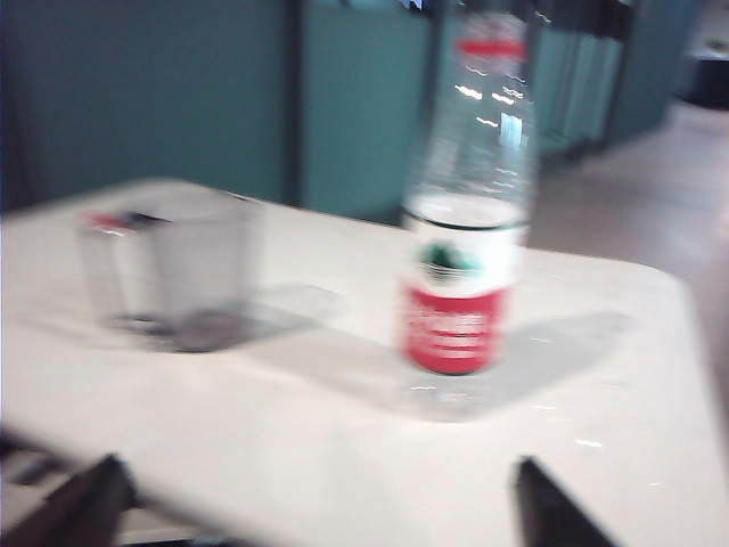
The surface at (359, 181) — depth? It's about 243.9 cm away.
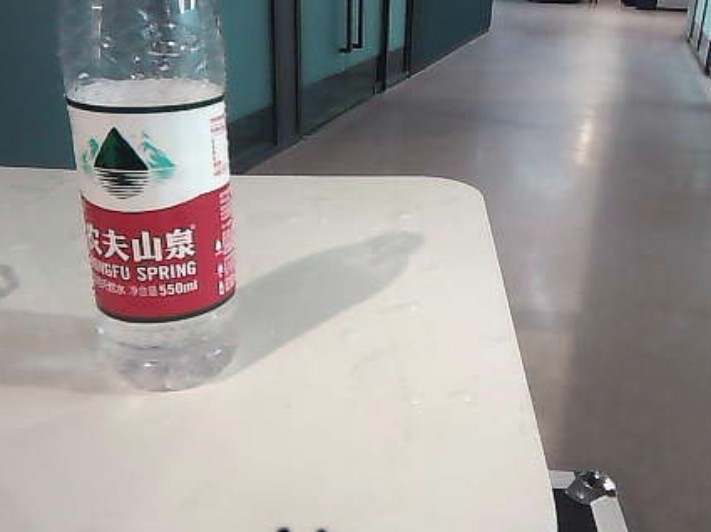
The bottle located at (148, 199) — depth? It's about 30.5 cm away.
